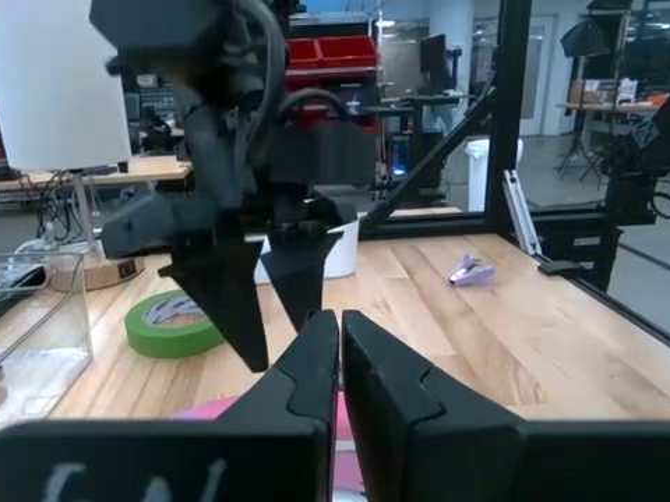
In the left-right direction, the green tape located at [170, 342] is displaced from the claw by 13.9 cm left.
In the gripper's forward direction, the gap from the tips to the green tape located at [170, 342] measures 29.6 cm.
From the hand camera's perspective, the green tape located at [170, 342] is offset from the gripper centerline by 17.9 cm down.
